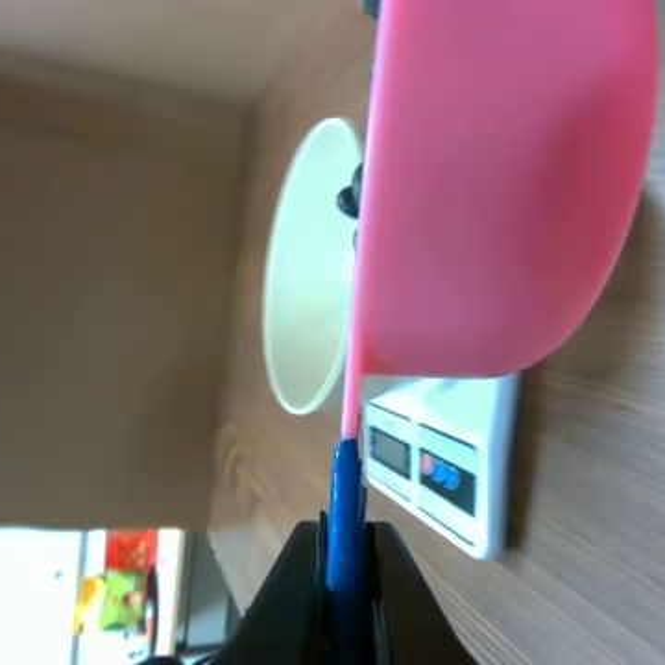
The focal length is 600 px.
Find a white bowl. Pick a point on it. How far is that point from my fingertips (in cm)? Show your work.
Where the fingertips would meet: pixel (347, 551), depth ≈ 9.5 cm
White bowl: pixel (311, 242), depth ≈ 41.5 cm
Ahead = object depth - fingertip depth = 41.5 - 9.5 = 32.0 cm
Right of the fingertips ≈ -2.5 cm
Down from the fingertips ≈ -9.6 cm
Distance = √(ahead² + right² + down²) = √(32.0² + (-2.5)² + (-9.6)²) = 33.5 cm
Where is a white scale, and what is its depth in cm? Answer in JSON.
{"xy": [438, 425], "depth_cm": 34.7}
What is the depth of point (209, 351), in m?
1.085
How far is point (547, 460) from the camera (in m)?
0.295
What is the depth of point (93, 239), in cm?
100.1
